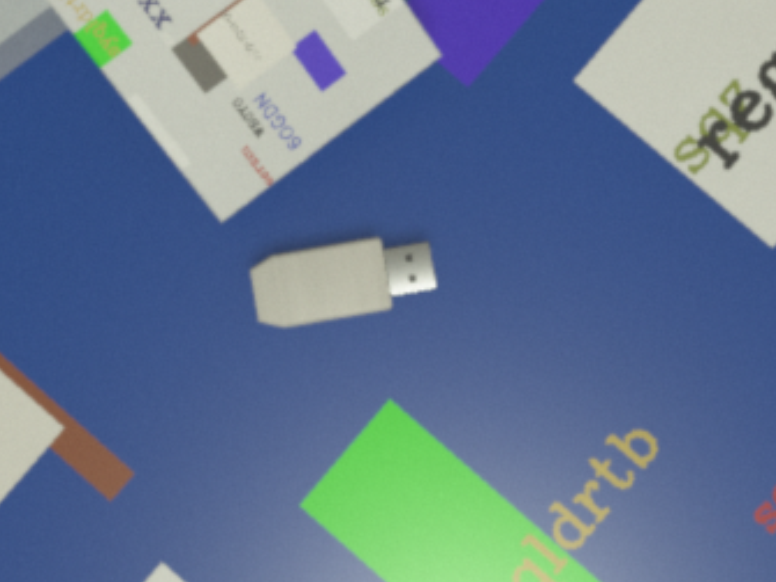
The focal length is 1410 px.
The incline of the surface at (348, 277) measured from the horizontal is 0 deg.
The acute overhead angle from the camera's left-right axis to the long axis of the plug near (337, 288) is 10 deg.
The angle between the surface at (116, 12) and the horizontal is 23 deg.
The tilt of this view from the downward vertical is 1 deg.
